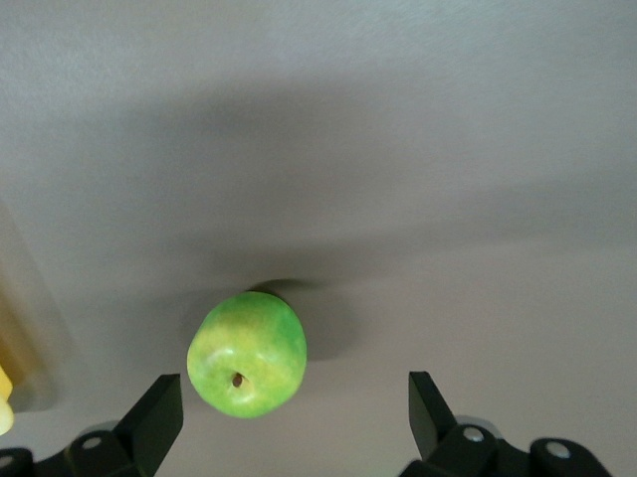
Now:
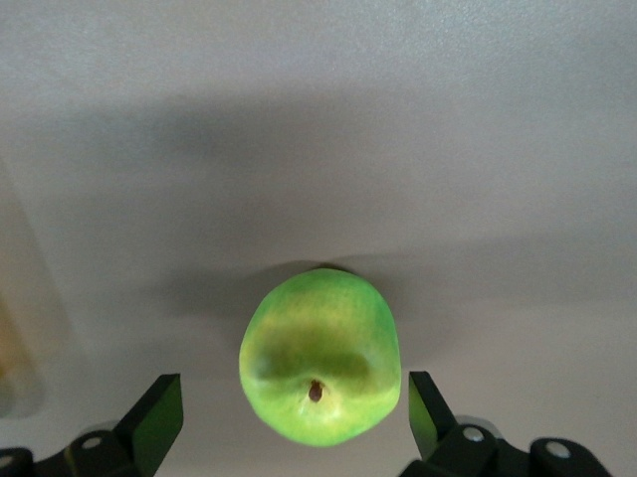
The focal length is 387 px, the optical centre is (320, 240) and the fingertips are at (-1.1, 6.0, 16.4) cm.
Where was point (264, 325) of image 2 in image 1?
[199, 336]
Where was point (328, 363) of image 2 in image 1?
[240, 360]
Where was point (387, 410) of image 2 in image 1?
[290, 392]
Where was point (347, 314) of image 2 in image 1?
[254, 327]
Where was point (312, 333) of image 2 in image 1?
[228, 341]
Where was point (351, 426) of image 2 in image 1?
[263, 403]
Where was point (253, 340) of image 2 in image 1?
[193, 346]
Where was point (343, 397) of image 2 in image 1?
[254, 383]
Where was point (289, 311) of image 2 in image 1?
[215, 326]
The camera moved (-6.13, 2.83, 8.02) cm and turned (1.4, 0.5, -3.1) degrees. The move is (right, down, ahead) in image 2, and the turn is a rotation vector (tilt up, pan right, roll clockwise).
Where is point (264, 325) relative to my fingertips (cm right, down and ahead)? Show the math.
In image 1: (199, 336)
Lens distortion: small
Corrected for the turn = (199, 336) rotated by (-1.4, -0.5, 3.1) degrees = (189, 340)
Parallax in x = 189 - 264 = -75 px
Pixels from centre = 189 - 320 = -131 px
Depth = (focal length · move right - pixels from centre · move ahead) / parallax = (387 · (-6.13) - (-131) · 8.02) / (-75) = (-2372.31 - (-1050.62)) / (-75) = -1321.69 / (-75) = 17.6 cm
Right of the camera = (x - centre x) · depth / focal length = (264 - 320) · 17.6 / 387 = -2.5 cm
Down from the camera = (y - centre y) · depth / focal length = (325 - 240) · 17.6 / 387 = 3.9 cm
From the fingertips = (right, down, depth) - fingertips = (-2.5, 3.9, 17.6) - (-1.1, 6.0, 16.4) = (-1.4, -2.1, 1.2) cm
Would the fingertips close on that exact spot? no
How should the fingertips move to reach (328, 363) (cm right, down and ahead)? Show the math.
In image 1: (240, 360)
Lens distortion: small
Corrected for the turn = (240, 360) rotated by (-1.4, -0.5, 3.1) degrees = (229, 366)
Parallax in x = 229 - 328 = -99 px
Pixels from centre = 229 - 320 = -91 px
Depth = (focal length · move right - pixels from centre · move ahead) / parallax = (387 · (-6.13) - (-91) · 8.02) / (-99) = (-2372.31 - (-729.82)) / (-99) = -1642.49 / (-99) = 16.6 cm
Right of the camera = (x - centre x) · depth / focal length = (328 - 320) · 16.6 / 387 = 0.3 cm
Down from the camera = (y - centre y) · depth / focal length = (363 - 240) · 16.6 / 387 = 5.3 cm
From the fingertips = (right, down, depth) - fingertips = (0.3, 5.3, 16.6) - (-1.1, 6.0, 16.4) = (1.4, -0.7, 0.2) cm
Would the fingertips close on that exact spot? yes
